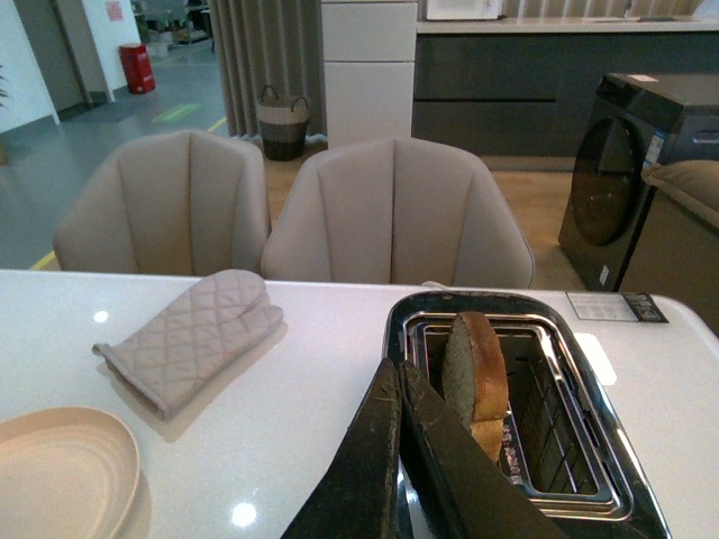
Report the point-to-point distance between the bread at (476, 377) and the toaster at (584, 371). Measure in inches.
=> 4.7
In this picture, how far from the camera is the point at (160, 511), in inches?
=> 16.9
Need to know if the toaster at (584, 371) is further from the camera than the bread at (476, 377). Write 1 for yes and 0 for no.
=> 1
